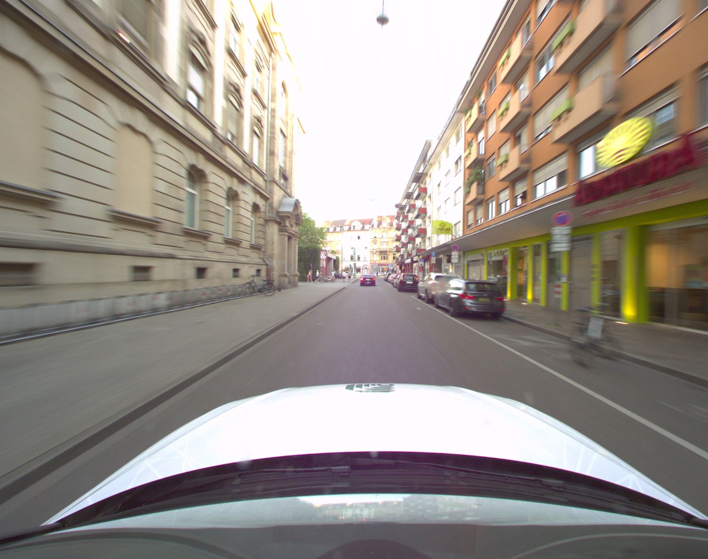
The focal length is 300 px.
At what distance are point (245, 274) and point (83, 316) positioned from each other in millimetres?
10801

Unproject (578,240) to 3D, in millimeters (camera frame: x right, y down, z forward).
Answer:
(8617, -1491, 11011)

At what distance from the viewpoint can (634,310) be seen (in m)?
8.55

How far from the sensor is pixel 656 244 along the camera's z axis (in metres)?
9.84

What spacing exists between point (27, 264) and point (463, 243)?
836 inches

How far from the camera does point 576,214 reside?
9.82 meters

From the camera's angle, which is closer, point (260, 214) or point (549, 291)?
point (549, 291)

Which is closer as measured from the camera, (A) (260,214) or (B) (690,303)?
(B) (690,303)

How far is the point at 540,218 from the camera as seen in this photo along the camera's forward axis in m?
11.5

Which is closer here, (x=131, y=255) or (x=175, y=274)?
(x=131, y=255)

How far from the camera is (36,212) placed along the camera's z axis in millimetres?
6948

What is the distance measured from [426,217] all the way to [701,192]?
35.0 metres

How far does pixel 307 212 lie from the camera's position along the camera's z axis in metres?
56.0

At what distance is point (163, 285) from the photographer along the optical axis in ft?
35.0

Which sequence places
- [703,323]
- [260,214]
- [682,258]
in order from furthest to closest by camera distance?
1. [260,214]
2. [682,258]
3. [703,323]

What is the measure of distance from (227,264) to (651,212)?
54.6ft

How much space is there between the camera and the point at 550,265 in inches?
507

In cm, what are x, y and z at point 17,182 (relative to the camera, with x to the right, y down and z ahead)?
(-721, -207, 662)

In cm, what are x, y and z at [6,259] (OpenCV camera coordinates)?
(-688, -40, 618)

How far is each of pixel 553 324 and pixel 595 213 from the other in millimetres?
3316

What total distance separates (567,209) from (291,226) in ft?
63.1

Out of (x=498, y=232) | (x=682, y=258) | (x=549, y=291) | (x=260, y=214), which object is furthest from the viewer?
(x=260, y=214)

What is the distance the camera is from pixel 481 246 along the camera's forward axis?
19.7 metres
